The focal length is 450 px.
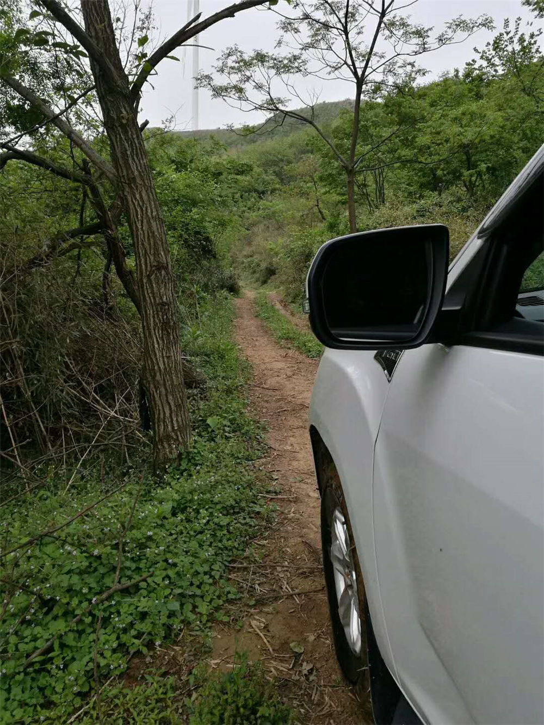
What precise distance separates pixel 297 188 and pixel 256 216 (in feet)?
31.3

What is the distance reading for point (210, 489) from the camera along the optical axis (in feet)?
13.0

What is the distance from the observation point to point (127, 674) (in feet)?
7.80

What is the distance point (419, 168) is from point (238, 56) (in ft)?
27.6

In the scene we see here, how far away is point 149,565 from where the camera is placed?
118 inches

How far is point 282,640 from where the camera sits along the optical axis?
2586 millimetres

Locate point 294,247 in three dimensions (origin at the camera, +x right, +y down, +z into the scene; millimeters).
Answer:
(1009, -5156, 19906)

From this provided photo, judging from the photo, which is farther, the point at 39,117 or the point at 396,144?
the point at 396,144

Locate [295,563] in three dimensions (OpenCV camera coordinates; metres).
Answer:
(0.17, 1.48, 3.28)

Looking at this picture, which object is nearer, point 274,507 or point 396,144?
point 274,507

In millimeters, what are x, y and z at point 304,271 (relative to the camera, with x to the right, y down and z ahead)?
(1438, -3969, 19453)

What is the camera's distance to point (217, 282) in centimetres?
1972

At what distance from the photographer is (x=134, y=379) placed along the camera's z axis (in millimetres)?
6137

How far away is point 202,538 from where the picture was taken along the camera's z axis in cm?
337

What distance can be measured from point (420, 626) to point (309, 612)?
193cm

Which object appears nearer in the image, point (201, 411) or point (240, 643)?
point (240, 643)

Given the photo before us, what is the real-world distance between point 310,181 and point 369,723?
84.3 feet

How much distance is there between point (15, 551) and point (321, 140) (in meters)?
16.7

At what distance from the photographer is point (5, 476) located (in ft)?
15.8

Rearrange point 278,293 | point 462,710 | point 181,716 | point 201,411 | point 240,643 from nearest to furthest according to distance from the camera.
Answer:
point 462,710, point 181,716, point 240,643, point 201,411, point 278,293

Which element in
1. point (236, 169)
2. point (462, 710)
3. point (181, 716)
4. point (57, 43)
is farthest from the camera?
point (236, 169)

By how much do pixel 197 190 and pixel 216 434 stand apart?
408 inches

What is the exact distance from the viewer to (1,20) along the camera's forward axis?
511 centimetres
